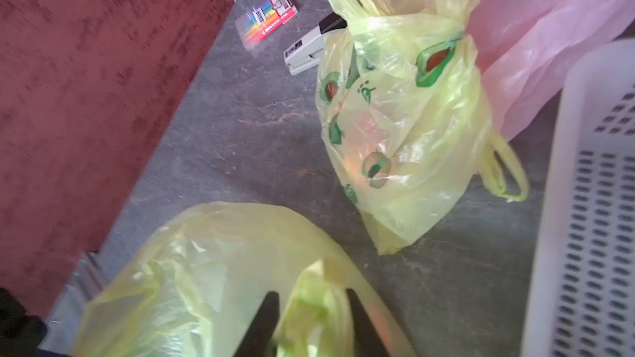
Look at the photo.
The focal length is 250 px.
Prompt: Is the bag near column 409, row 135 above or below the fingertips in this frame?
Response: above

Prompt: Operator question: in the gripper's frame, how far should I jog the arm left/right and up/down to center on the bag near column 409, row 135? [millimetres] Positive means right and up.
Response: [+80, +22]

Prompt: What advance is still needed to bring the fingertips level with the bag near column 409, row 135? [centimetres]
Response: 12.2

